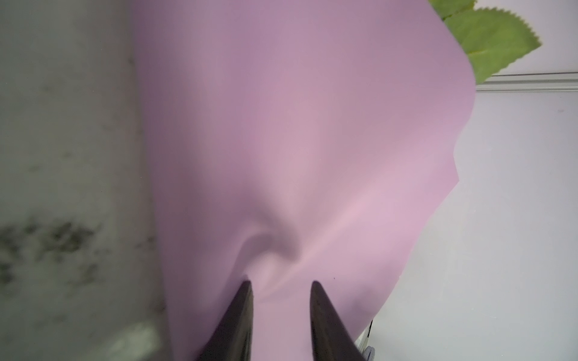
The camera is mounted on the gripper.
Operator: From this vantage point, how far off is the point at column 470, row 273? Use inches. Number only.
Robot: 22.1
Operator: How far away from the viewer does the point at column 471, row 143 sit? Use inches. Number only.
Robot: 22.3
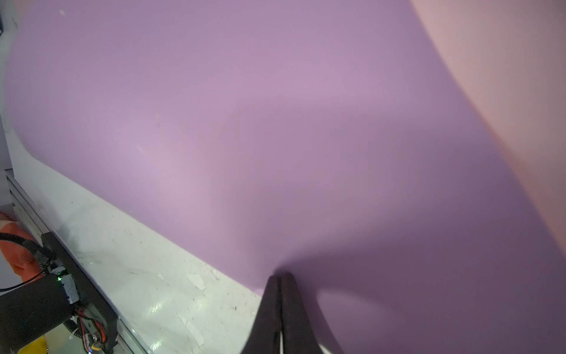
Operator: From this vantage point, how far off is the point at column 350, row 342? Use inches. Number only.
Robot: 3.4
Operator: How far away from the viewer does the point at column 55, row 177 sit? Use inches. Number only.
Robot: 9.5
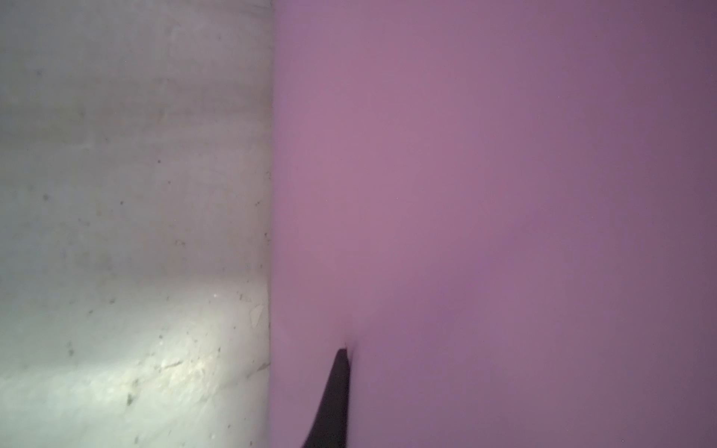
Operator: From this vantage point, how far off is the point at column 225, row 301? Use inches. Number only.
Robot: 4.6
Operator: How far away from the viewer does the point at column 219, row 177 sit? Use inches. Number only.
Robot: 4.3
